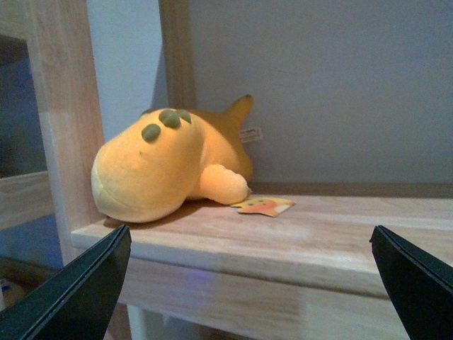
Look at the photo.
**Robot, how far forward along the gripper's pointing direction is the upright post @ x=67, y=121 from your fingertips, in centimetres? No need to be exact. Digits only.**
21

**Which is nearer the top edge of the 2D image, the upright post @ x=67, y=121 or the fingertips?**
The upright post @ x=67, y=121.

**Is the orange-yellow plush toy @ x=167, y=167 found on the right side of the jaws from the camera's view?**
Nope.

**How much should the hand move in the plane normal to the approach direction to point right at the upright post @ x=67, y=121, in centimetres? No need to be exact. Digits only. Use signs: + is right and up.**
(-18, -3)

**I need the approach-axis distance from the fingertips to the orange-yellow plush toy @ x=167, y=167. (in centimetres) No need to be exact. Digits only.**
17

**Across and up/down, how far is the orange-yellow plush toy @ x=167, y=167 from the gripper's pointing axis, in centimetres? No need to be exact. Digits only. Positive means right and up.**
(-7, -7)

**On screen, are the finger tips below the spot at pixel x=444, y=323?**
Nope.

